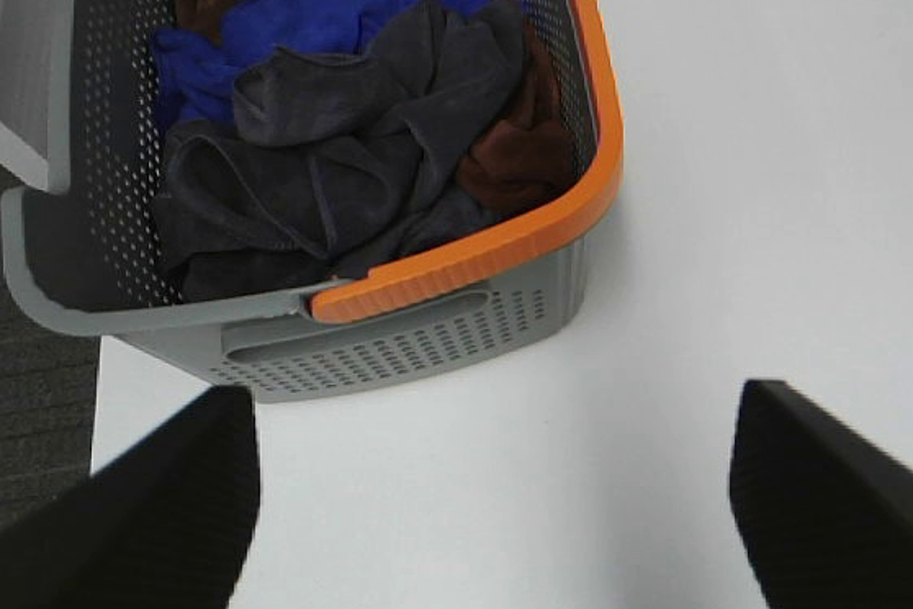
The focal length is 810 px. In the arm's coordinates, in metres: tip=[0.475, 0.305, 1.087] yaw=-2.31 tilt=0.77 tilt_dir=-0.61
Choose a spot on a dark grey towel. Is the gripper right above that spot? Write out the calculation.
Dark grey towel: pixel (332, 149)
Where the gripper would land: (555, 537)
Error right in the picture ≈ -0.121 m
Error up in the picture ≈ 0.205 m
Picture right, in the arm's axes = (cos(yaw), sin(yaw)) = (cos(-2.31), sin(-2.31)) = (-0.674, -0.739)
Picture up, in the arm's axes = (-sin(yaw), cos(yaw)) = (0.739, -0.674)
Move = error right × picture right + error up × picture up = -0.121 × (-0.674, -0.739) + 0.205 × (0.739, -0.674) = (0.233, -0.049) m
New position = tip + move = (0.475, 0.305) + (0.233, -0.049) = (0.708, 0.256) m
Length of the move = √(0.233² + (-0.049)²) = 0.238 m
Lined up (within 0.02 m)? 0.238 ≥ 0.02, so no
